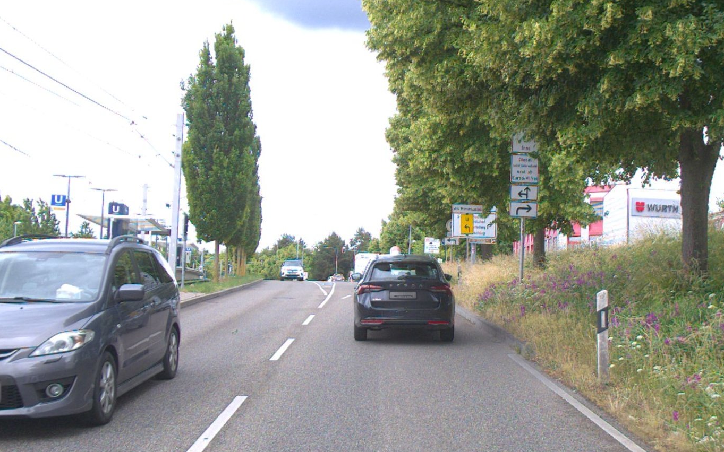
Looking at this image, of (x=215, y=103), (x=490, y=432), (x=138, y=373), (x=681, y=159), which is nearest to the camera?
(x=490, y=432)

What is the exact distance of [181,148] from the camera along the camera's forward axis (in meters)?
38.9

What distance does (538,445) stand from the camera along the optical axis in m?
6.87

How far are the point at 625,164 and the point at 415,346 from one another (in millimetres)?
6017

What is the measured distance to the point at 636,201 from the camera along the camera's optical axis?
74.2 meters

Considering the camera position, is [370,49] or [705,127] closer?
[705,127]

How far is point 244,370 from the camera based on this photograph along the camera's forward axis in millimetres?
11119

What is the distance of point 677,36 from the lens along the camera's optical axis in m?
10.1

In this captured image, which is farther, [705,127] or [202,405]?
[705,127]

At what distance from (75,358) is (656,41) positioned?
7.51 m

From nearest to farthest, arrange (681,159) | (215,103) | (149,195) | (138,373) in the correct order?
(138,373)
(681,159)
(215,103)
(149,195)

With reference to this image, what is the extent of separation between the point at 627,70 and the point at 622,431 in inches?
210

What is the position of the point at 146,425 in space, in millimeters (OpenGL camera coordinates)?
(-1884, -1669, -7564)

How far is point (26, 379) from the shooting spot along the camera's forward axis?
7538 mm

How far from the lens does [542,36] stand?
35.7ft

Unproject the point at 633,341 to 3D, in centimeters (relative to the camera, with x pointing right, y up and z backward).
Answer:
(346, -141, -1076)

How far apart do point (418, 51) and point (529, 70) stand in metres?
2.55

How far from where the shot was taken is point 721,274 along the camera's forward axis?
40.5ft

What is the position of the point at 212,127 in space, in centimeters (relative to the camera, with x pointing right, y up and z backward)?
(-729, 456, -4230)

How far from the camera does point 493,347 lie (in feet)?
45.6

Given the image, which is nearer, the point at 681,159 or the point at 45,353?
the point at 45,353

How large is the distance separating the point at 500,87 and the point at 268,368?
5.83m

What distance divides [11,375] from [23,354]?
22 cm
